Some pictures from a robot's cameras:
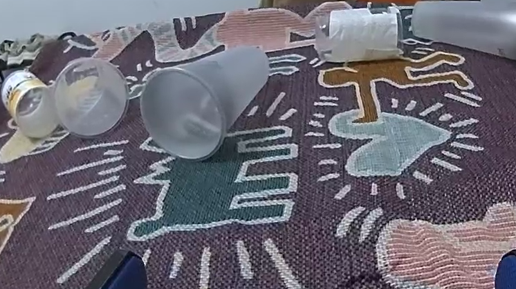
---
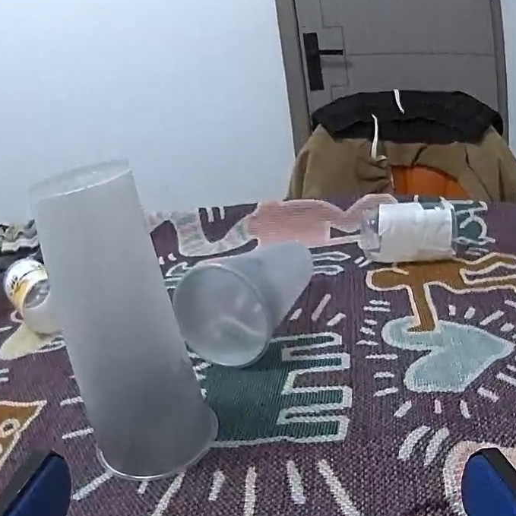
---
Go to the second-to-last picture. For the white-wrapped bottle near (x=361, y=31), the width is 0.06 m.
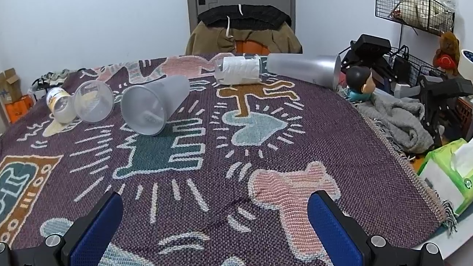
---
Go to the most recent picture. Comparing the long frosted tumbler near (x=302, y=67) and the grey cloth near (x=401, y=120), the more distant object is the long frosted tumbler.
